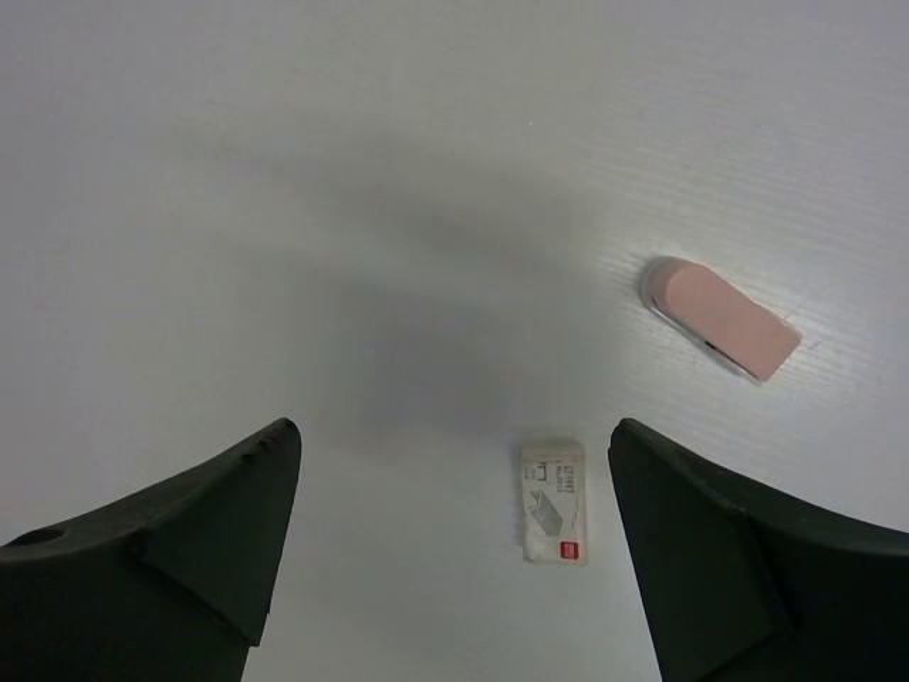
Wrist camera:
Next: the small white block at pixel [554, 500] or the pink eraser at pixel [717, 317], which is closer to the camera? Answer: the pink eraser
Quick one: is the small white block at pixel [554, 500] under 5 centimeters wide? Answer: yes
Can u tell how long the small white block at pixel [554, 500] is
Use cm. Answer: 5.7 centimeters
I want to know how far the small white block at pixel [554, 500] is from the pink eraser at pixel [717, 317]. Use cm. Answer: 10.8 centimeters
